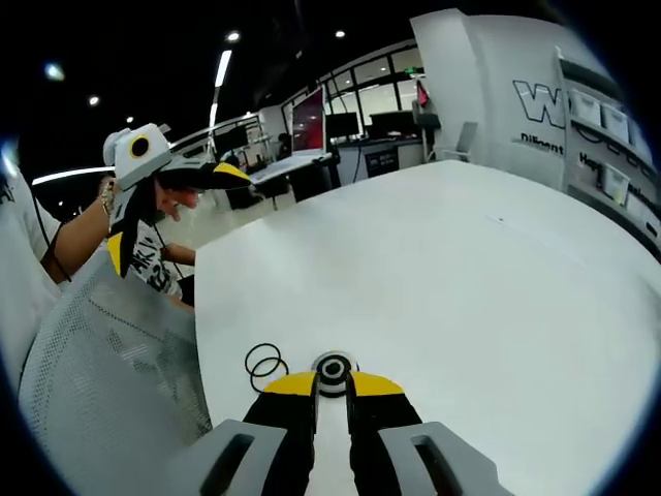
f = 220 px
<question>depth from camera for point (x=404, y=324)
(Unit: metres)</question>
<answer>0.22 m.</answer>
<question>Point (x=438, y=141) closer than 1 m to the lens? Return a boolean.</question>
<answer>False</answer>
<question>What's the depth to point (x=466, y=117), in metres?</question>
<answer>1.39 m.</answer>
